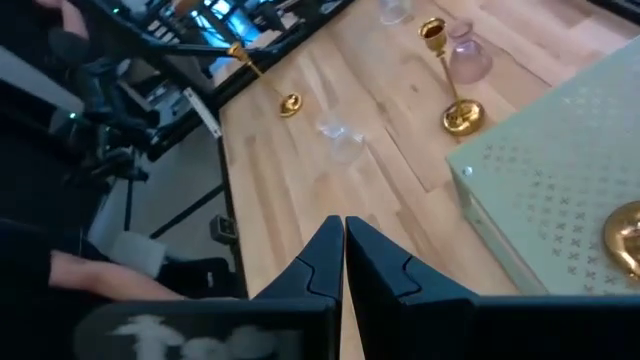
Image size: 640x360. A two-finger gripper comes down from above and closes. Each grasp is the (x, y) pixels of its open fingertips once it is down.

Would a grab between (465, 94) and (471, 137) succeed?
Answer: Yes

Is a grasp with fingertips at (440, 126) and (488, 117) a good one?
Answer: Yes

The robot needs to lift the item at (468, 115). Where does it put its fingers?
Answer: [[462, 141], [464, 94]]

